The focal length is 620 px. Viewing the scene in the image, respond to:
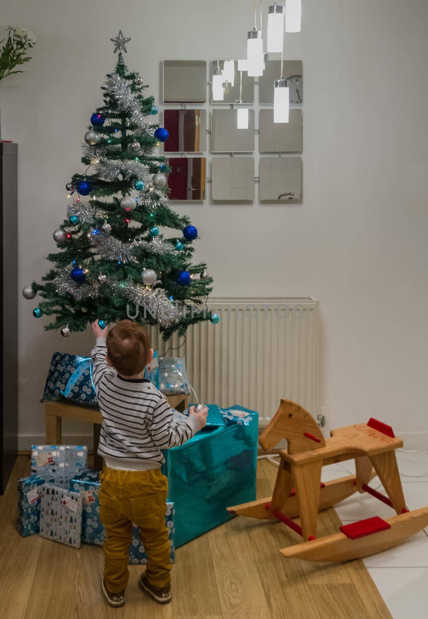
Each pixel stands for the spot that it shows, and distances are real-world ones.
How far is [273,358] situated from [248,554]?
1183 millimetres

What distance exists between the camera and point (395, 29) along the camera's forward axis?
10.9 ft

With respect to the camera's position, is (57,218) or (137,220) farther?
(57,218)

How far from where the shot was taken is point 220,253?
134 inches

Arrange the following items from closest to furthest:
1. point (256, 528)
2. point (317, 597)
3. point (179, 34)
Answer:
point (317, 597) < point (256, 528) < point (179, 34)

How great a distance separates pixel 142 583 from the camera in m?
2.21

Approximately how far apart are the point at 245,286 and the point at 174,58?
4.12ft

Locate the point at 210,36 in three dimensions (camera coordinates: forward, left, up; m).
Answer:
(3.27, 0.02, 1.44)

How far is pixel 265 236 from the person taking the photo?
135 inches

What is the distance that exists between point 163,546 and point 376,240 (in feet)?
6.86

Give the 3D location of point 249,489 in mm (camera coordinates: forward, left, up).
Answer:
(2814, -159, -817)

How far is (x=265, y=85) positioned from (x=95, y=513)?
7.53 feet

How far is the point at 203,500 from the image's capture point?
2.56 metres

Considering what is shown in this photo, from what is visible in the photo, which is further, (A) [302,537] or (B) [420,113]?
(B) [420,113]

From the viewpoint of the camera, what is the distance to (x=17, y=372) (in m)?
3.39

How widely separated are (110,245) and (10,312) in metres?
0.83

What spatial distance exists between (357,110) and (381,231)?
2.18 feet

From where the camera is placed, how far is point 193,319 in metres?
2.88

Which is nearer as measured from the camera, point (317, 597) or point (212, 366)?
point (317, 597)

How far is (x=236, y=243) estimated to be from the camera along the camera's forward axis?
3412 mm

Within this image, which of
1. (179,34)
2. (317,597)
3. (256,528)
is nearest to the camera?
(317,597)

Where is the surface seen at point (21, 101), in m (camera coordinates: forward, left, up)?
(3.24, 1.01, 1.08)

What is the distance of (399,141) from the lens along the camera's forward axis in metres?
3.40
